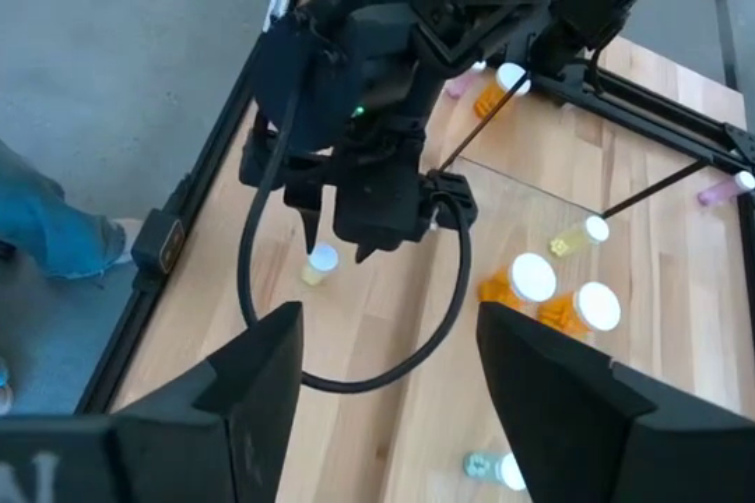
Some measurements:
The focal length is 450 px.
> How much space is there between your fingertips and the white cap seen at 531,274? Measure in cm.
33.8 centimetres
